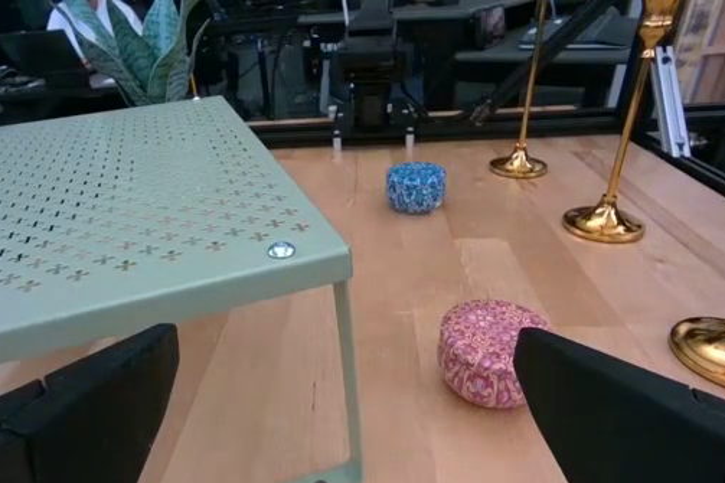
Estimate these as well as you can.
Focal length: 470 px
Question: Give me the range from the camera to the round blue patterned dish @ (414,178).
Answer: 48.7 centimeters

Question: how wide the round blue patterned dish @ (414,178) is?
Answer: 6.0 centimeters

